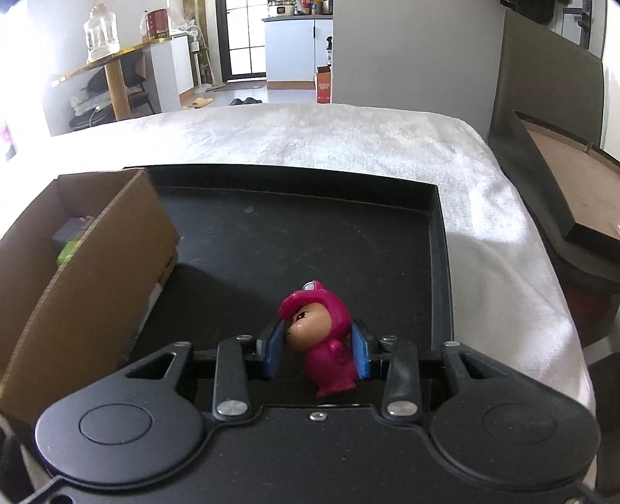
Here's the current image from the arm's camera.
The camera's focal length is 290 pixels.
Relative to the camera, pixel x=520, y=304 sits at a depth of 19.1 centimetres.
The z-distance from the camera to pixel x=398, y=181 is 25.9 centimetres.
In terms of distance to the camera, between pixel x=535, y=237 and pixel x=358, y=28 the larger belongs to pixel x=358, y=28.
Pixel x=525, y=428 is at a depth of 4.1 centimetres.
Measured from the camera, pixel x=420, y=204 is 26.8 centimetres away.
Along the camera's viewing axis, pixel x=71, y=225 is 20.5 centimetres out.
